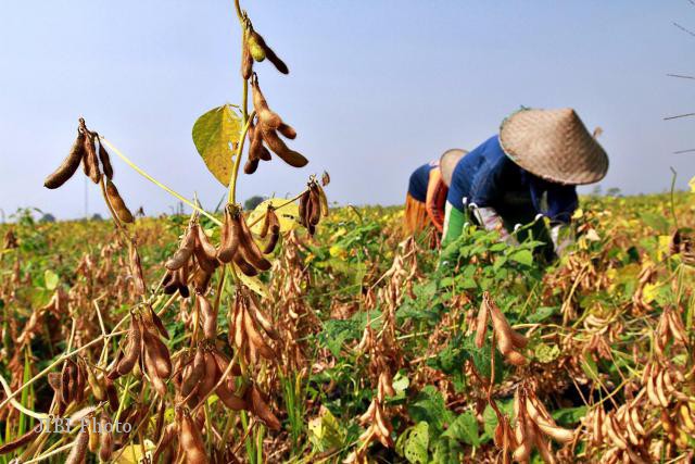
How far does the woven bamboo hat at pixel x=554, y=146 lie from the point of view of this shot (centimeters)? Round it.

Approx. 288 cm

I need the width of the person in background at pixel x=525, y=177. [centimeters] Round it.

Approx. 47 cm

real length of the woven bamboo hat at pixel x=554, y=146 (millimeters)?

Approx. 406 mm

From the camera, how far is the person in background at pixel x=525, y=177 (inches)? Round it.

Approx. 119 in

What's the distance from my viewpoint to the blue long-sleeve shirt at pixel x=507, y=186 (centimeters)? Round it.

Approx. 312 cm

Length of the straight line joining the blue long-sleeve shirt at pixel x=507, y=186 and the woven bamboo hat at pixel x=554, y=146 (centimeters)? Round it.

Approx. 30 cm

